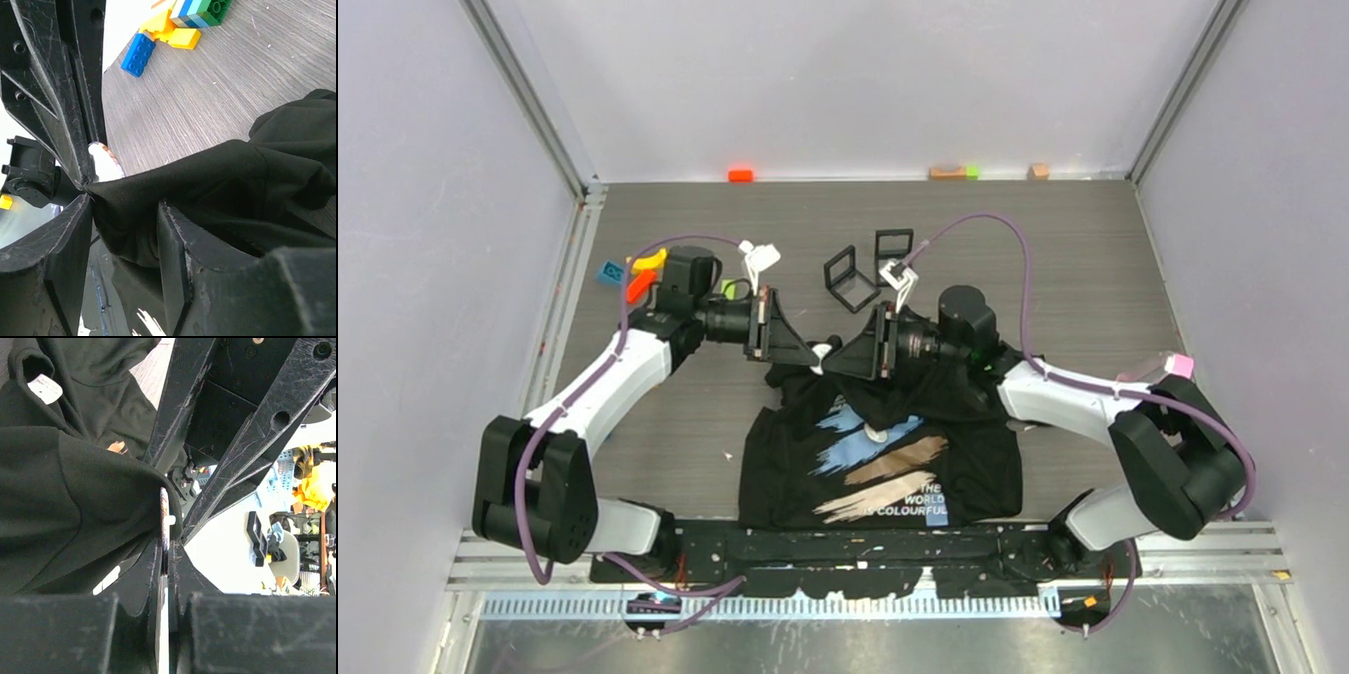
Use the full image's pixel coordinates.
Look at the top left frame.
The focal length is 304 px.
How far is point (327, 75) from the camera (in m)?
0.273
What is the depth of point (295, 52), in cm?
30.6
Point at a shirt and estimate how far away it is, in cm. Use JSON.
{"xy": [222, 189], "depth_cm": 14.9}
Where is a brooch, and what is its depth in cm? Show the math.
Position in the image: (106, 163)
Edge pixels: (94, 163), (116, 158)
Apparent span = sqrt((116 - 94)**2 + (163 - 158)**2) = 23 px
Physical span ~ 1.1 cm
Distance from the camera = focal length * physical span / apparent span = 304 * 1.1 / 23 = 14.5 cm
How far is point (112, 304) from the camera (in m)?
0.393
